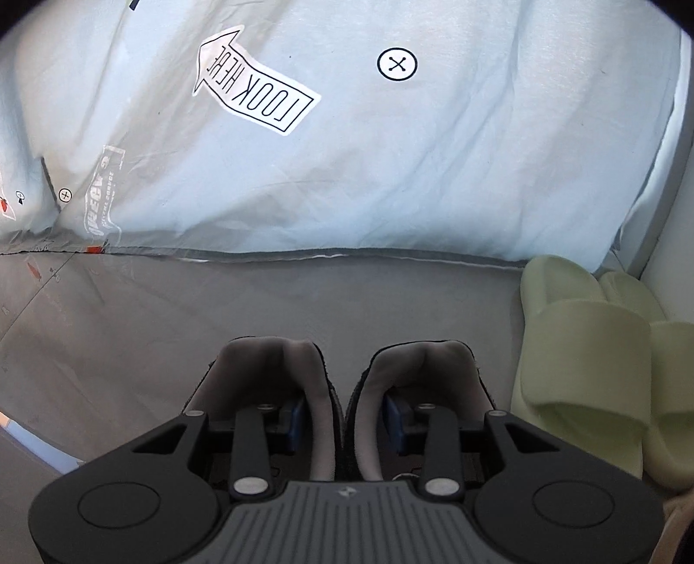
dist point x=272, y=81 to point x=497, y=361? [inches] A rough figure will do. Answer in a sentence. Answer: The actual distance between point x=272, y=81 and point x=497, y=361 is close to 11 inches.
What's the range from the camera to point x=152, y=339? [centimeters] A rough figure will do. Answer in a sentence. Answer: The distance between the lens and point x=152, y=339 is 25 centimeters.
